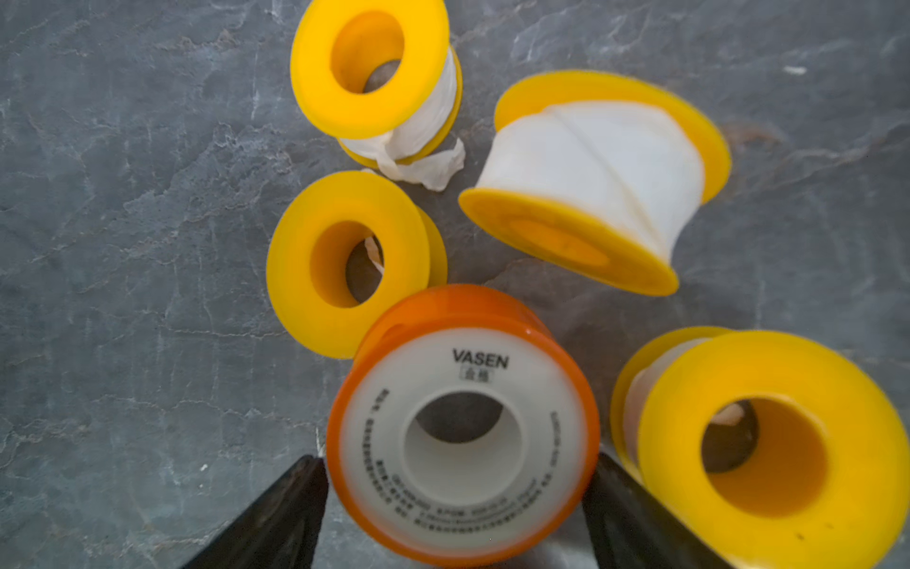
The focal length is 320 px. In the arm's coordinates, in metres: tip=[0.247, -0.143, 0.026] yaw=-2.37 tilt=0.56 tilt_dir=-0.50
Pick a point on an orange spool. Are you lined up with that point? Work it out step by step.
Orange spool: pixel (456, 504)
Spot straight below the gripper: (452, 467)
Error right in the image ≈ 0.003 m
Error up in the image ≈ -0.006 m
Image right, in the arm's axes = (cos(yaw), sin(yaw)) = (cos(-2.37), sin(-2.37)) = (-0.717, -0.697)
Image up, in the arm's axes = (-sin(yaw), cos(yaw)) = (0.697, -0.717)
Move = error right × image right + error up × image up = 0.003 × (-0.717, -0.697) + (-0.006) × (0.697, -0.717) = (-0.006, 0.002) m
Goal = tip + move = (0.247, -0.143) + (-0.006, 0.002) = (0.241, -0.141) m
Length of the move = √((-0.006)² + 0.002²) = 0.006 m
Lined up (within 0.02 m)? 0.006 < 0.02, so yes
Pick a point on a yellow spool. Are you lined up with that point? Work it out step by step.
Yellow spool: pixel (352, 206)
Spot straight below the gripper: (452, 467)
Error right in the image ≈ -0.033 m
Error up in the image ≈ 0.077 m
Image right, in the arm's axes = (cos(yaw), sin(yaw)) = (cos(-2.37), sin(-2.37)) = (-0.717, -0.697)
Image up, in the arm's axes = (-sin(yaw), cos(yaw)) = (0.697, -0.717)
Move = error right × image right + error up × image up = -0.033 × (-0.717, -0.697) + 0.077 × (0.697, -0.717) = (0.077, -0.032) m
Goal = tip + move = (0.247, -0.143) + (0.077, -0.032) = (0.324, -0.175) m
Length of the move = √(0.077² + (-0.032)²) = 0.083 m
Lined up (within 0.02 m)? 0.083 ≥ 0.02, so no
